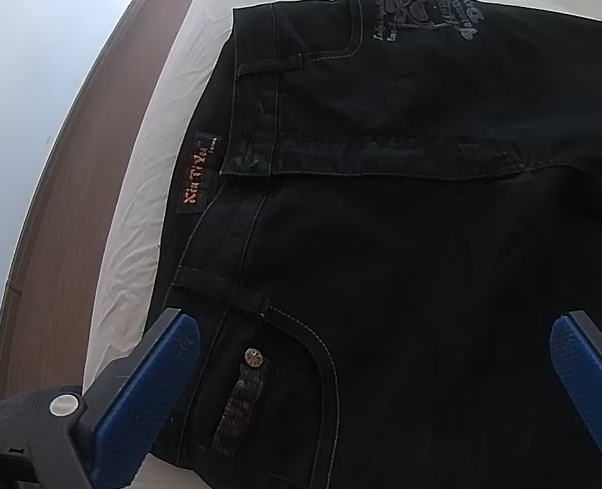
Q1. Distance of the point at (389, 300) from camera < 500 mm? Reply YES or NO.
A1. YES

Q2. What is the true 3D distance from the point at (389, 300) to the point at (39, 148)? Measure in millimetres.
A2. 1319 mm

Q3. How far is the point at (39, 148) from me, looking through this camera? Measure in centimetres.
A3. 116.7 cm

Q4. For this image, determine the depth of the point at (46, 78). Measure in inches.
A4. 44.2 in

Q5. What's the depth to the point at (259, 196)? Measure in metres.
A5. 0.284 m

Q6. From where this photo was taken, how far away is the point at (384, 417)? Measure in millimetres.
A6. 219 mm

